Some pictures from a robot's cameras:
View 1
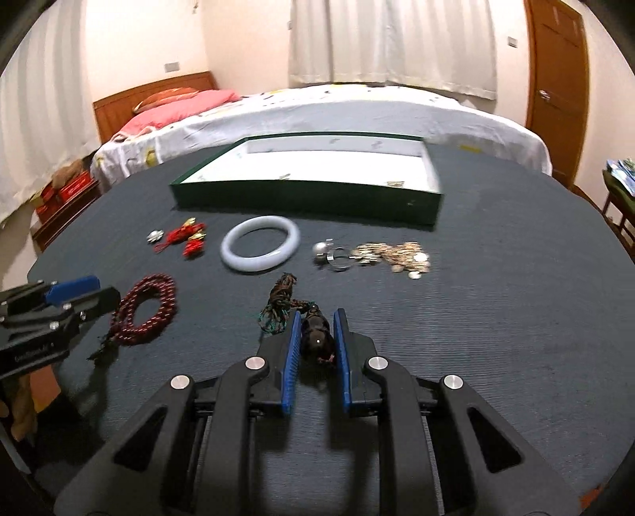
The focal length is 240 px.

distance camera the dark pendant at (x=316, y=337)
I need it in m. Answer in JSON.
{"result_m": 0.110}
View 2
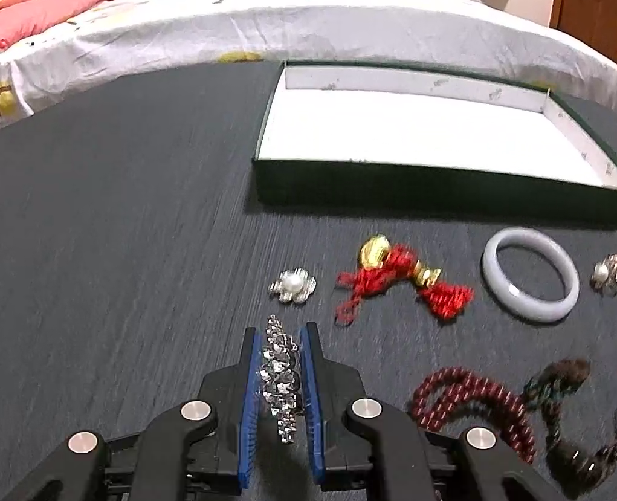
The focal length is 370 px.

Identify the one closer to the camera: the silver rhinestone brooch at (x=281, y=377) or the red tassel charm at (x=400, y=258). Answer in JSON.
{"result": "silver rhinestone brooch"}
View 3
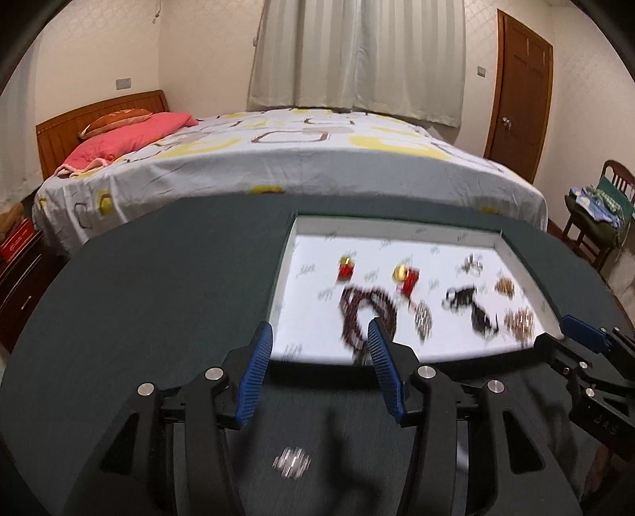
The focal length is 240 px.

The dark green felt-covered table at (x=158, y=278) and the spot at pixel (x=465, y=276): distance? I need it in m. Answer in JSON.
{"result_m": 0.400}
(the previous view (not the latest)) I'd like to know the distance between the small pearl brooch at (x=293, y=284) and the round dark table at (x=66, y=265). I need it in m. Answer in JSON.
{"result_m": 0.153}
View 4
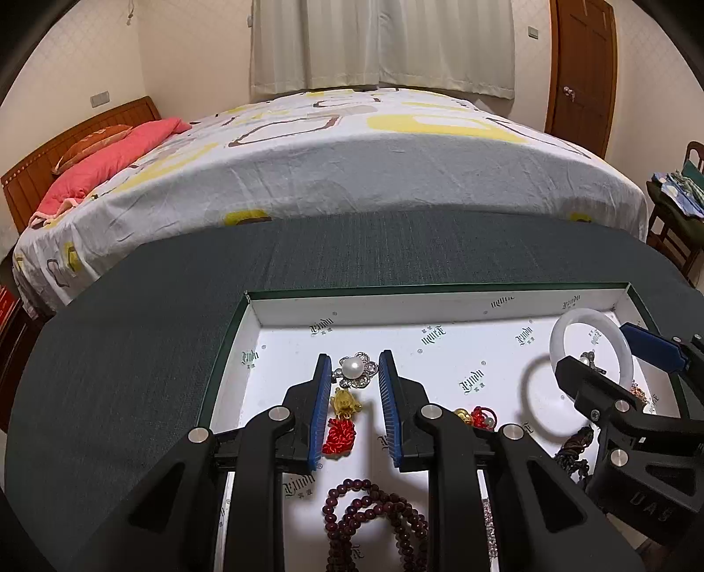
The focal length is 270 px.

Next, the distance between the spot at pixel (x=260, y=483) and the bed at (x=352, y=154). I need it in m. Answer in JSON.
{"result_m": 0.364}
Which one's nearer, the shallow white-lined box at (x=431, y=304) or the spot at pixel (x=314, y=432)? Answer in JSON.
{"result": "spot at pixel (x=314, y=432)"}
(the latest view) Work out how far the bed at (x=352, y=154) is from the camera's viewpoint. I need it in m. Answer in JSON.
{"result_m": 0.328}
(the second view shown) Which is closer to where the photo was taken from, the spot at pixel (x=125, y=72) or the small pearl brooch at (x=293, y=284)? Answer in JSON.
{"result": "small pearl brooch at (x=293, y=284)"}
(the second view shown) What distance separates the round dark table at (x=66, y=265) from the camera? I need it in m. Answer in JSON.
{"result_m": 0.207}
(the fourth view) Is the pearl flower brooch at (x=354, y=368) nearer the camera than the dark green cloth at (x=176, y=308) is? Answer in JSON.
{"result": true}
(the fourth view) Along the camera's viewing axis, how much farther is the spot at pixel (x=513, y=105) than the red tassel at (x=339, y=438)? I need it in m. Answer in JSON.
{"result_m": 1.143}
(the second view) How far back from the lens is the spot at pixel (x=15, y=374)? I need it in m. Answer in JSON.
{"result_m": 0.149}
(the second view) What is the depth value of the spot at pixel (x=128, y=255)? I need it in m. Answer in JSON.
{"result_m": 0.214}
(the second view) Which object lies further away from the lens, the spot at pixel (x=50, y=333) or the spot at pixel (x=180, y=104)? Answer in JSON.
{"result": "spot at pixel (x=180, y=104)"}
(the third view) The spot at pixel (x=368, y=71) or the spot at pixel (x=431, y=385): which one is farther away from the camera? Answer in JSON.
{"result": "spot at pixel (x=368, y=71)"}
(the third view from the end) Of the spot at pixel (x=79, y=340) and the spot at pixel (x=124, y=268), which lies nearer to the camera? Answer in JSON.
{"result": "spot at pixel (x=79, y=340)"}
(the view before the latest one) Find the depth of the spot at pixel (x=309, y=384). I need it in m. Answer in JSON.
{"result_m": 0.176}
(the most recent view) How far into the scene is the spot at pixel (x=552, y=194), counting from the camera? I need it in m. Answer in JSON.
{"result_m": 0.329}
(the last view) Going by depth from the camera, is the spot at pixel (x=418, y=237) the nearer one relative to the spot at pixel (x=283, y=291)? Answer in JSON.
{"result": false}
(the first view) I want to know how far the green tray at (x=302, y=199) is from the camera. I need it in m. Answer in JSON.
{"result_m": 0.236}
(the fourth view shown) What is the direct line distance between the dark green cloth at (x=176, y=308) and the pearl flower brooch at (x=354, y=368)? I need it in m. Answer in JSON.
{"result_m": 0.194}
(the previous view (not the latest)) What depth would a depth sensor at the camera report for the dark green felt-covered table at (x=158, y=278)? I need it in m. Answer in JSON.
{"result_m": 0.267}
